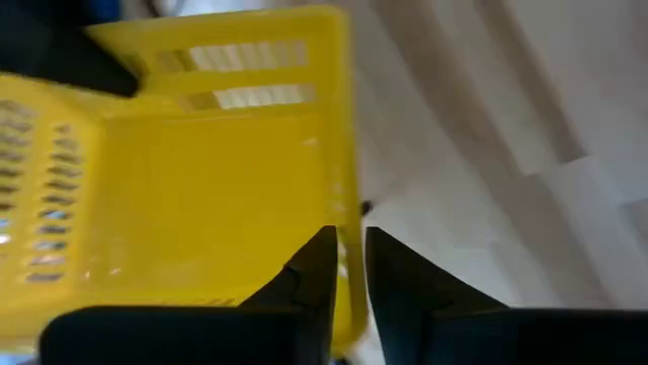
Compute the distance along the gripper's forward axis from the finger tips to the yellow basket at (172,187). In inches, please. 2.8 in
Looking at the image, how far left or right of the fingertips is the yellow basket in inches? 3.7 in to the left
